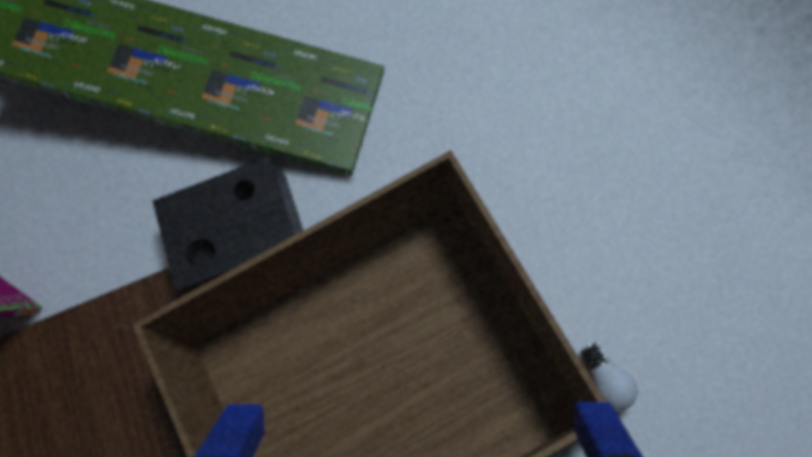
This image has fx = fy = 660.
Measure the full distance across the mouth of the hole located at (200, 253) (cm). Approx. 1.6 cm
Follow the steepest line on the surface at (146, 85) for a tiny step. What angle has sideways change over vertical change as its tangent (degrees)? Approx. 80 degrees
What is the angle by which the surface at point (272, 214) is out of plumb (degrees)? Approx. 90 degrees
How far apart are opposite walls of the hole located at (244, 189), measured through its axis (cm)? Approx. 1.2 cm
